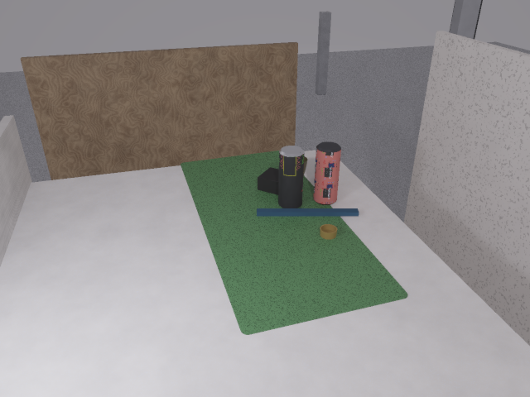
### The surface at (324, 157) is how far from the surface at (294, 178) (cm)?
approximately 7.7 cm

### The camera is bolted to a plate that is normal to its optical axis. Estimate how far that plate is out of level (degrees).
approximately 61 degrees

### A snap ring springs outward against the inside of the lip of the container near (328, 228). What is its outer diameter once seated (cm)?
approximately 3.0 cm

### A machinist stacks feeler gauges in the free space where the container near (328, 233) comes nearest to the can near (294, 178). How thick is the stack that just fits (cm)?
approximately 9.6 cm

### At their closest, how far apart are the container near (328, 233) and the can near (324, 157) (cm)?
approximately 9.9 cm

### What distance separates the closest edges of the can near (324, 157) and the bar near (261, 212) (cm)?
approximately 2.8 cm

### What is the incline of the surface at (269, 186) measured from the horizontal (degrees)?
approximately 90 degrees

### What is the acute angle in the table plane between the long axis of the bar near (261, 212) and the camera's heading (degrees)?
approximately 90 degrees

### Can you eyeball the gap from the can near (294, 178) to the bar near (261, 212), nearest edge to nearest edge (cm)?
approximately 0.7 cm

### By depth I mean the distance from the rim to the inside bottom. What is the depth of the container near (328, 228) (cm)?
approximately 1.1 cm

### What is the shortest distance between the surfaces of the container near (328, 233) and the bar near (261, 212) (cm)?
approximately 5.5 cm

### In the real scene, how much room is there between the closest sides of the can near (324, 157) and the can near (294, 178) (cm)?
approximately 3.0 cm

